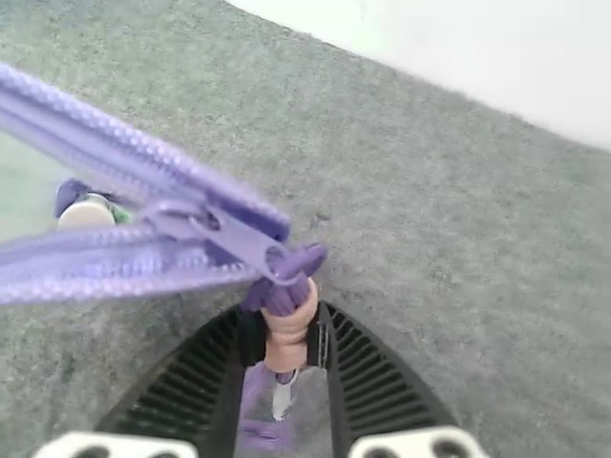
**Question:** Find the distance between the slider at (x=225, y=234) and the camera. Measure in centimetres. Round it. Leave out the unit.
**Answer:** 8

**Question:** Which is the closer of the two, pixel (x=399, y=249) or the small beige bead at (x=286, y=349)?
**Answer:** small beige bead at (x=286, y=349)

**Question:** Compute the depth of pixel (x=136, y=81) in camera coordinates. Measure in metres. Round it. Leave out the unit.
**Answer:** 0.36

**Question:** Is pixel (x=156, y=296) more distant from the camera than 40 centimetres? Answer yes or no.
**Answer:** No.

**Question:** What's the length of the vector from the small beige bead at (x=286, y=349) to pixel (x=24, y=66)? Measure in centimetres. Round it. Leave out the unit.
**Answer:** 37

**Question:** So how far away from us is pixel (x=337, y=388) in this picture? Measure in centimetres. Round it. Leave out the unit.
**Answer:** 9

